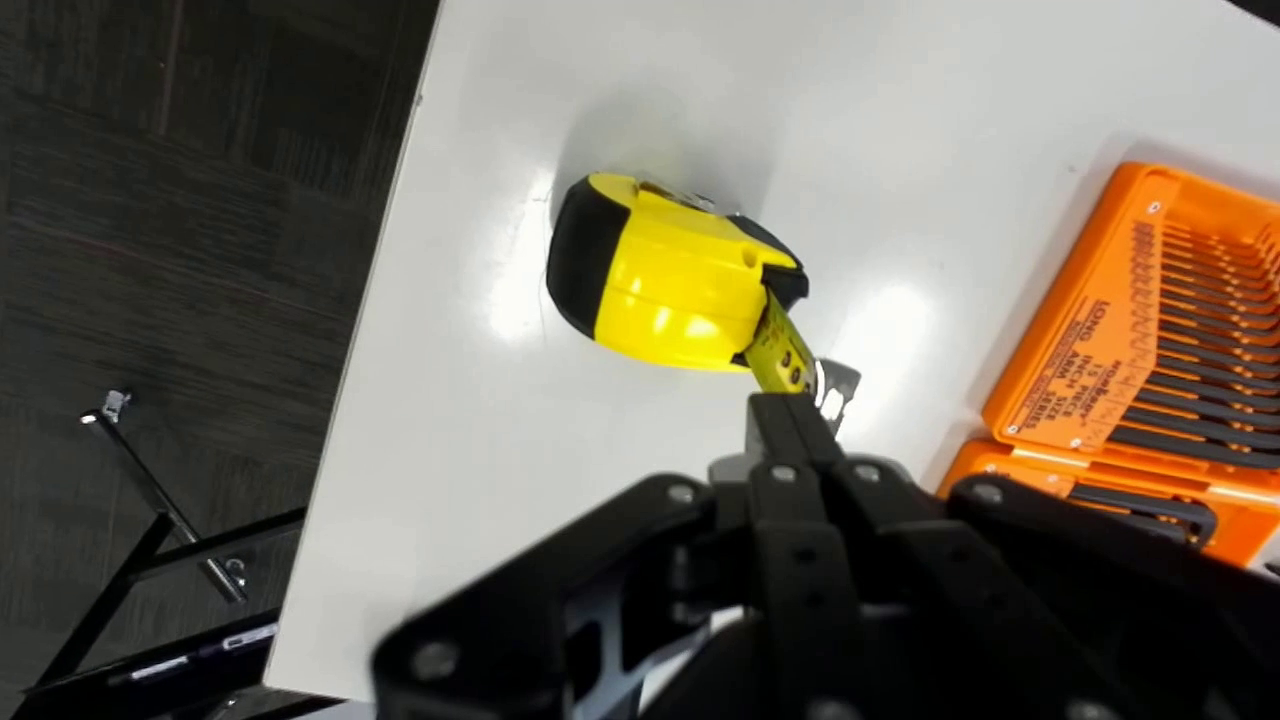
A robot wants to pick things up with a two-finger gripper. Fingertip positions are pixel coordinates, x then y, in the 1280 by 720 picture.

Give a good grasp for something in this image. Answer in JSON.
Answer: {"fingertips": [[618, 365], [722, 159]]}

